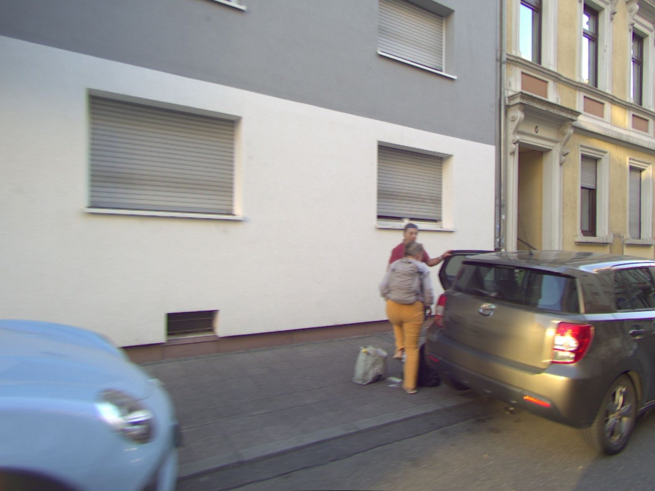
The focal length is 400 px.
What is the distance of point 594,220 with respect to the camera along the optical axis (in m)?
10.4

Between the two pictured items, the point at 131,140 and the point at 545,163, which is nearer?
the point at 131,140

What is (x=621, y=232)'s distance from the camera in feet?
35.8

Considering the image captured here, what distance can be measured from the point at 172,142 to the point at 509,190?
658cm

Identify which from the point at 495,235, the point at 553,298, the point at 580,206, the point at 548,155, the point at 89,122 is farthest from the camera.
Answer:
the point at 580,206

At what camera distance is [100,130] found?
491 cm

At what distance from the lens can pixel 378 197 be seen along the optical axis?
698cm

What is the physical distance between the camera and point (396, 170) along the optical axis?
717cm

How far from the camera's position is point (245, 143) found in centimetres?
552

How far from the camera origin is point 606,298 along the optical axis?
10.2 feet

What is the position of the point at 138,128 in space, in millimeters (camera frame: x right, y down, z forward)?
(-2343, -1395, 5122)

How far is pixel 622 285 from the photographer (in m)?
3.33

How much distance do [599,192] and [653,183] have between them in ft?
10.3

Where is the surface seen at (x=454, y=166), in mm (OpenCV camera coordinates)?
(2403, -1436, 7506)

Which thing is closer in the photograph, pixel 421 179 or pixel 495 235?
pixel 421 179

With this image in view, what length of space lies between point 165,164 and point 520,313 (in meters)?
4.46

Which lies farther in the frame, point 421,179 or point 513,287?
point 421,179

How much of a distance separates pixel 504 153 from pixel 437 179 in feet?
6.03

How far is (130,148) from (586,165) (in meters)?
10.7

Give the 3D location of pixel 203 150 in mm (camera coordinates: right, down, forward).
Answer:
(-1665, -1232, 5518)

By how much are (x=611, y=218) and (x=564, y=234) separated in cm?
236

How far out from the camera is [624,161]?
10.9 meters

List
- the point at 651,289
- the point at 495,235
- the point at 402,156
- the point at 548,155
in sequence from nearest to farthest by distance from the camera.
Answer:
the point at 651,289, the point at 402,156, the point at 495,235, the point at 548,155
